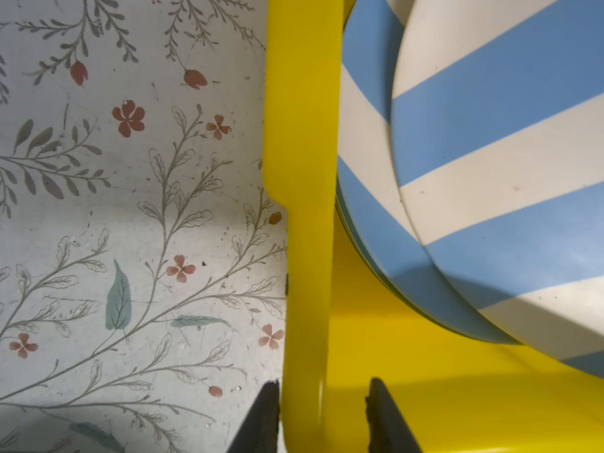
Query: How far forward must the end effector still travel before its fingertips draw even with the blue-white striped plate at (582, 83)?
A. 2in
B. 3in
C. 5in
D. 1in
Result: A. 2in
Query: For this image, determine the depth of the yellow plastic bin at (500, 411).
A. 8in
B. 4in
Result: B. 4in
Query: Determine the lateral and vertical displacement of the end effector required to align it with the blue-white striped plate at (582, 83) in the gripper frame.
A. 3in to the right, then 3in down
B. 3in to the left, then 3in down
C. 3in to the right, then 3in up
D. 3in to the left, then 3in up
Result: C. 3in to the right, then 3in up
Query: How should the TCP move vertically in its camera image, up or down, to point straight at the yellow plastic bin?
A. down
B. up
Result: A. down
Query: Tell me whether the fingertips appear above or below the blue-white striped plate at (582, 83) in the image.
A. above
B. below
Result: B. below
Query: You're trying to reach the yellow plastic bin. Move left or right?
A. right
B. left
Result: A. right
